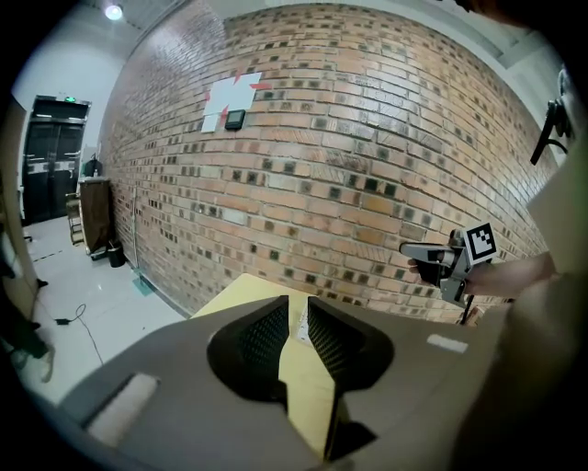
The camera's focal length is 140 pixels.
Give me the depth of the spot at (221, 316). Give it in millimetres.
63 mm
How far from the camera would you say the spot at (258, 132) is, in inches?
18.8 in
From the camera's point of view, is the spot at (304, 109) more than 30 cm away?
yes
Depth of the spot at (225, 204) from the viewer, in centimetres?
57.9 cm
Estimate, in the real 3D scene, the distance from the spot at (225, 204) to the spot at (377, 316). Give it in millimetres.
654 mm
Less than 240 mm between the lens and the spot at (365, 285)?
no
